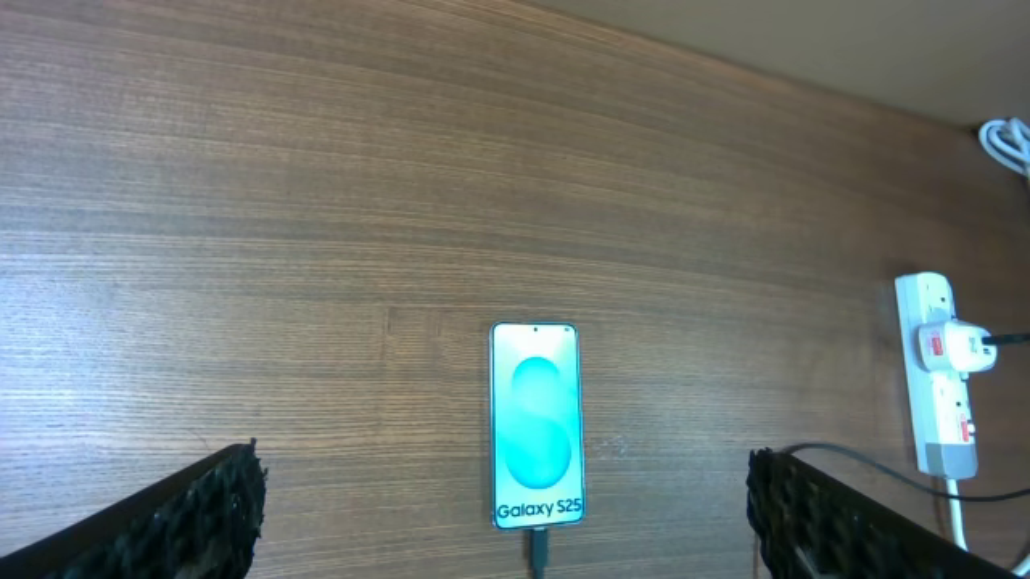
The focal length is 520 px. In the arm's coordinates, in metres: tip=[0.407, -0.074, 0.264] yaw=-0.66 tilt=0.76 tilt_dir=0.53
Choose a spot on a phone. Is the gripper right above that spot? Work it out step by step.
Phone: at (535, 348)
Where the gripper would land: (377, 431)
Offset right in the picture ≈ 0.111 m
Offset up in the picture ≈ 0.061 m
Picture right, in the arm's axes = (cos(yaw), sin(yaw)) = (cos(-0.66), sin(-0.66)) = (0.790, -0.613)
Picture up, in the arm's axes = (-sin(yaw), cos(yaw)) = (0.613, 0.790)
Move = offset right × picture right + offset up × picture up = 0.111 × (0.790, -0.613) + 0.061 × (0.613, 0.790) = (0.125, -0.020) m
New position = tip + move = (0.407, -0.074) + (0.125, -0.020) = (0.532, -0.094) m
Length of the move = √(0.125² + (-0.020)²) = 0.127 m
Lined up (within 0.02 m)? 0.127 ≥ 0.02, so no
